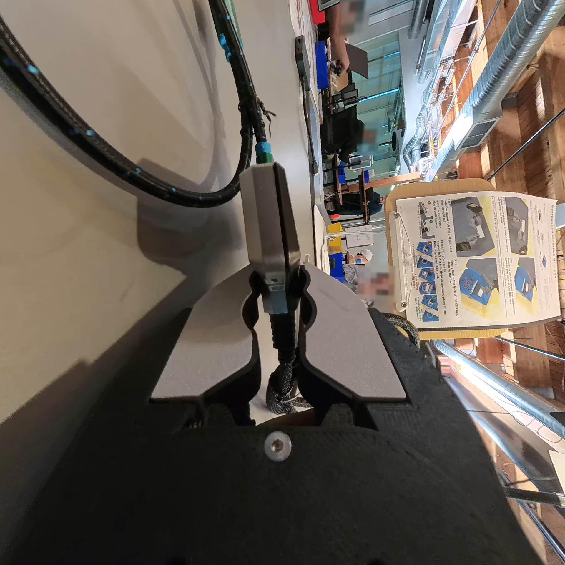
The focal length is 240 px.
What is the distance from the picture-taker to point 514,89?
360.2 centimetres

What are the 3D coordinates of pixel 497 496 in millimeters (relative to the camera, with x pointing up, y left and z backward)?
(-42, -42, -46)

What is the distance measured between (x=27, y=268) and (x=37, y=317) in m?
0.01

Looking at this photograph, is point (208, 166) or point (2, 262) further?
point (208, 166)

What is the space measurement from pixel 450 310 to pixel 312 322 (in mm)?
528

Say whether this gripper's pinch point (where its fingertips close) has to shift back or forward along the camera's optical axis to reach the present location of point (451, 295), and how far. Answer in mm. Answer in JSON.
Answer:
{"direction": "forward", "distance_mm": 350}

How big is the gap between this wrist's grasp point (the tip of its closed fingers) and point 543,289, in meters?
0.71

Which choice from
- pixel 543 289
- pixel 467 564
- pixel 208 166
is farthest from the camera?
pixel 543 289

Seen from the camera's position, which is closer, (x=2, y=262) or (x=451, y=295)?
(x=2, y=262)

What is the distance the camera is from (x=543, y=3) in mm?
2089

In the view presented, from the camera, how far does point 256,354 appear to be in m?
0.07

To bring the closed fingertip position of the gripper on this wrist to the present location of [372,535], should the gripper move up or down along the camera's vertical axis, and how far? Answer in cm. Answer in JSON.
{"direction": "down", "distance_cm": 5.0}

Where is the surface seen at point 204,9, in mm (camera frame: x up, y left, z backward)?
(169, 48, -147)

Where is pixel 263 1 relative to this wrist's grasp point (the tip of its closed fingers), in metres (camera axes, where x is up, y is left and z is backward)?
(0.299, 0.020, -0.114)

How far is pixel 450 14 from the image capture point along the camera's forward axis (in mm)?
4322

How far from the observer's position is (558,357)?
8.498 feet

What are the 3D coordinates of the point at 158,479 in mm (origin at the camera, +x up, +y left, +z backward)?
(-38, 24, -45)

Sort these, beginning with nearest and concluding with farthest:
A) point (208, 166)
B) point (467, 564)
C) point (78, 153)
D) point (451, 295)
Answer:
point (467, 564)
point (78, 153)
point (208, 166)
point (451, 295)

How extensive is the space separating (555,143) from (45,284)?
4322 millimetres

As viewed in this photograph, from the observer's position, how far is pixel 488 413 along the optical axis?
3651mm

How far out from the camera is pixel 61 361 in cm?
6.6

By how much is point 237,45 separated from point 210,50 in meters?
0.04

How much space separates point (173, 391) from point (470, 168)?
634.5 cm

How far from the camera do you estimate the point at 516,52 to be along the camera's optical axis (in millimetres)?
2494

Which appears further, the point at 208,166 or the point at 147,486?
the point at 208,166

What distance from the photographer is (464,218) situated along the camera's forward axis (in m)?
0.50

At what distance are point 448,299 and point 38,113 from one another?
1.970 feet
